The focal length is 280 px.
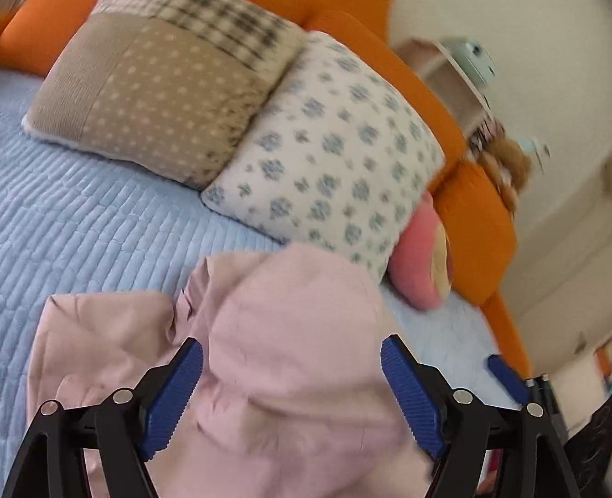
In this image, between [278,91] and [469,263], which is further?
[469,263]

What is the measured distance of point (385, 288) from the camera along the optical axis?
2.219ft

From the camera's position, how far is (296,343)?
20.0cm

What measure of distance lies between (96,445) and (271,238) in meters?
0.46

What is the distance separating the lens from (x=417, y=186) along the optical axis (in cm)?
52.3

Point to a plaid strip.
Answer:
[226,19]

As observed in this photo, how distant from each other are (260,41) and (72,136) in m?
0.33

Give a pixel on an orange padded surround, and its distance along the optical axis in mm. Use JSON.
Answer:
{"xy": [483, 226], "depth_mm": 890}

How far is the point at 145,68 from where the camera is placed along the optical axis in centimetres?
27.5

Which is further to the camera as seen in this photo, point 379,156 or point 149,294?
point 379,156

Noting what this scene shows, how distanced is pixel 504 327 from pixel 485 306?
14.9 centimetres

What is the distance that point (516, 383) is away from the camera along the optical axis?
0.16 metres

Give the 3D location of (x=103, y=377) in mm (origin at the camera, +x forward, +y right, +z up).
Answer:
(180, -178, -111)

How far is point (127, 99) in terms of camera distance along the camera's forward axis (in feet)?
0.94

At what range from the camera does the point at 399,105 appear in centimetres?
45.4

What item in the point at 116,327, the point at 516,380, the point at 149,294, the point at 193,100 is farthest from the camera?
the point at 193,100

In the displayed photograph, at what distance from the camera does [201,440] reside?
0.20 m

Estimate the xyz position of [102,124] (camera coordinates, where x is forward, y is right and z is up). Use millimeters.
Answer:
(292, -284, 185)

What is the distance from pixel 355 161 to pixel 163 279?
0.34m
